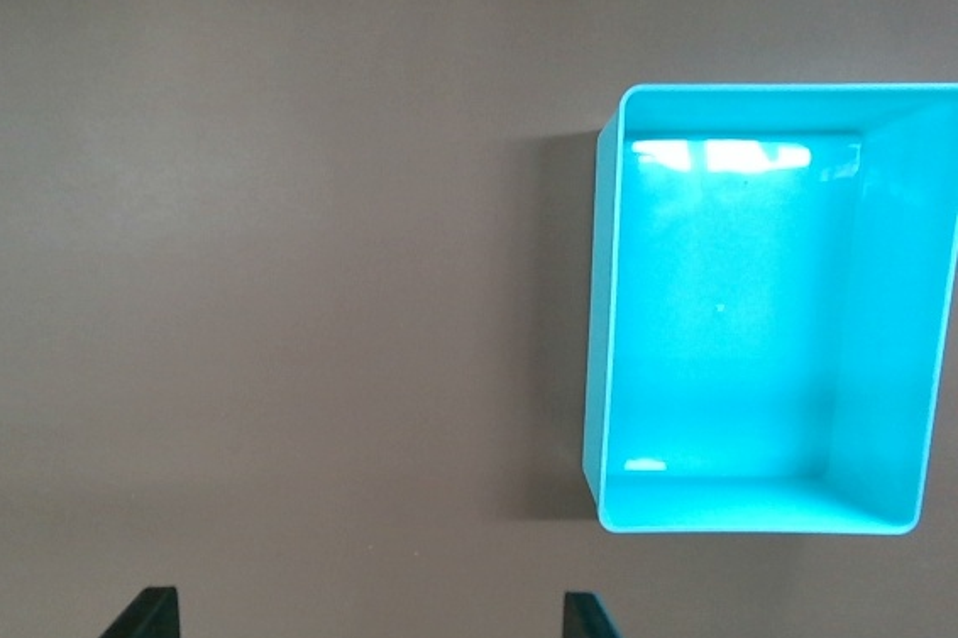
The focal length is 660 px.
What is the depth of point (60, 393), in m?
0.586
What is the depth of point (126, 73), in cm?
53.9
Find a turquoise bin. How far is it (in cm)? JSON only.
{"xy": [776, 220], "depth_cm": 54.7}
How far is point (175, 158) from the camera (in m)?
0.550
